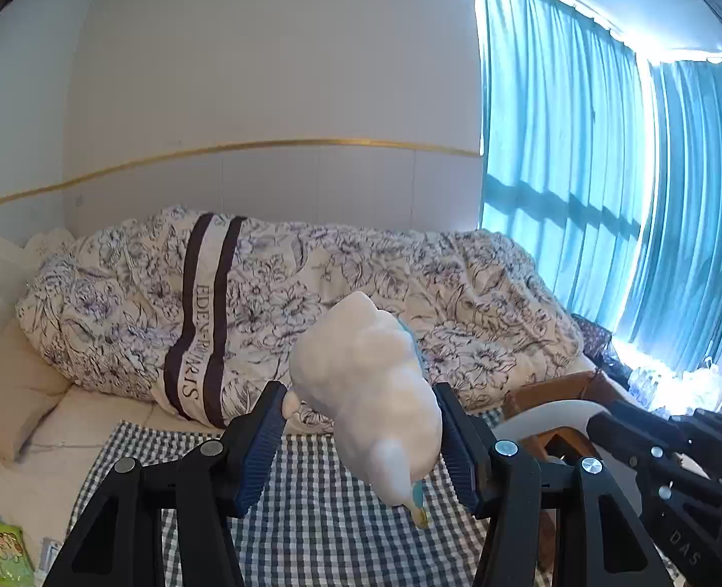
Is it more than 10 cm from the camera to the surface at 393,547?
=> yep
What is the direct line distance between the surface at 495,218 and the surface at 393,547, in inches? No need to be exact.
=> About 58 in.
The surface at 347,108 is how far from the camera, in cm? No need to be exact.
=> 111 cm.
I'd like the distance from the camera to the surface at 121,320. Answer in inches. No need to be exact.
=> That's 24 in.
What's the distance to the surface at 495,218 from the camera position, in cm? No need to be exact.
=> About 145 cm.
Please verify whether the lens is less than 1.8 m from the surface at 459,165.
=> yep
